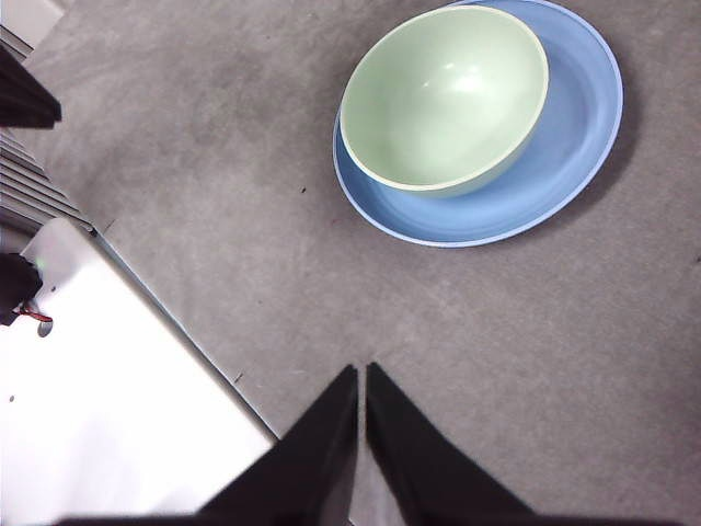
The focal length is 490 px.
Question: Which object lies further away from the lens, the spot at (112, 270) or the spot at (241, 415)?
Answer: The spot at (112, 270).

Question: Guess how far the blue plate @ (548, 181) is from the lens. Measure in centimeters.
Answer: About 33.1 centimetres.

Question: Guess how far the spot at (282, 137) is from the lens. Measure in centimeters.
Answer: About 43.9 centimetres.

Question: Does the spot at (175, 237) fall at a range of less than 80 centimetres from the camera?
Answer: Yes.

Question: what is distance of the spot at (274, 304) to the camera
Measure in centimeters.
Answer: About 38.5 centimetres.

Question: Give me the depth of the spot at (414, 387). Measure in centimeters.
Answer: About 32.4 centimetres.

